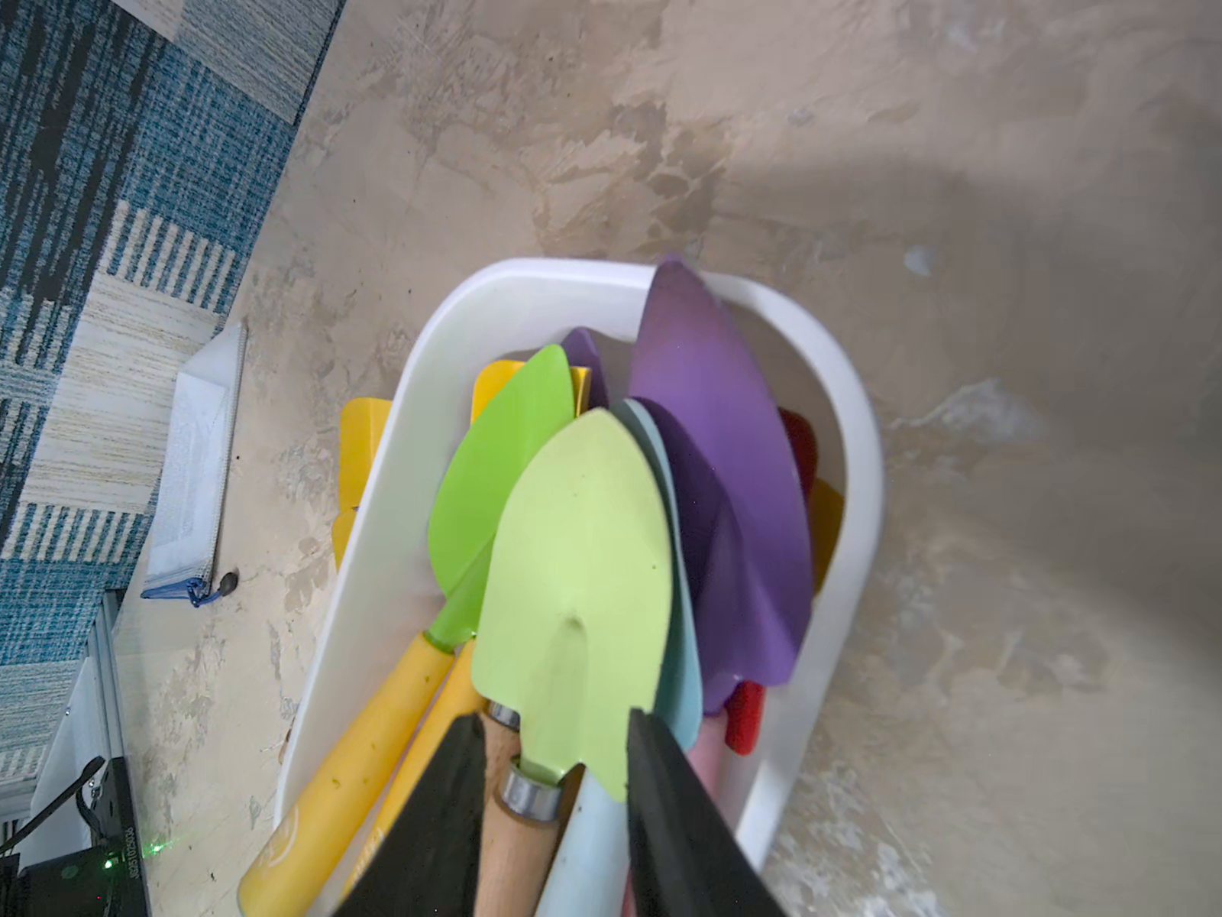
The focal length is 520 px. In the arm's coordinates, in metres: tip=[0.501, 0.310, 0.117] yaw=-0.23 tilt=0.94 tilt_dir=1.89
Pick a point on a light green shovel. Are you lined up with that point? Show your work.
Light green shovel: pixel (581, 572)
Where the gripper would land if lowered straight down: (688, 707)
Gap right in the picture ≈ -0.020 m
Gap up in the picture ≈ 0.034 m
Picture right, in the arm's axes = (cos(yaw), sin(yaw)) = (cos(-0.23), sin(-0.23)) = (0.974, -0.228)
Picture up, in the arm's axes = (-sin(yaw), cos(yaw)) = (0.228, 0.974)
Move = gap right × picture right + gap up × picture up = -0.020 × (0.974, -0.228) + 0.034 × (0.228, 0.974) = (-0.012, 0.038) m
Goal = tip + move = (0.501, 0.310) + (-0.012, 0.038) = (0.489, 0.348) m
Distance to move = √((-0.012)² + 0.038²) = 0.040 m
Lined up (within 0.02 m)? 0.040 ≥ 0.02, so no
